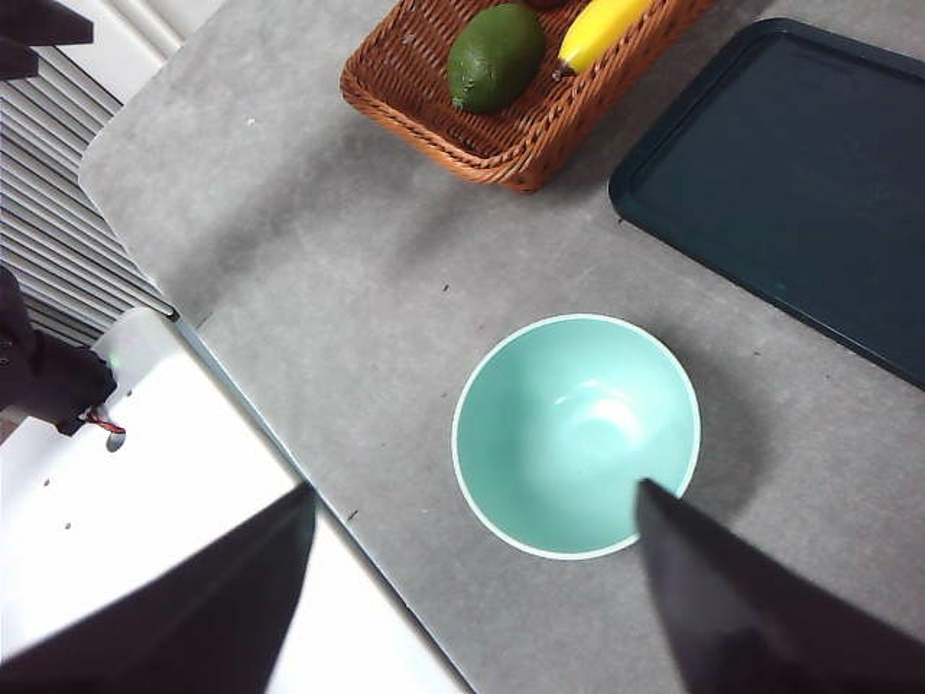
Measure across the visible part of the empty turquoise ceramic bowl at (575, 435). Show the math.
Actual size ≈ 11.9 cm
Edge pixels: (484, 524), (663, 345)
Apparent size = √((663 − 484)² + (524 − 345)²) = 253 px
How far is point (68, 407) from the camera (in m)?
0.507
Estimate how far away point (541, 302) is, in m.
0.408
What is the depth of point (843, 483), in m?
0.305
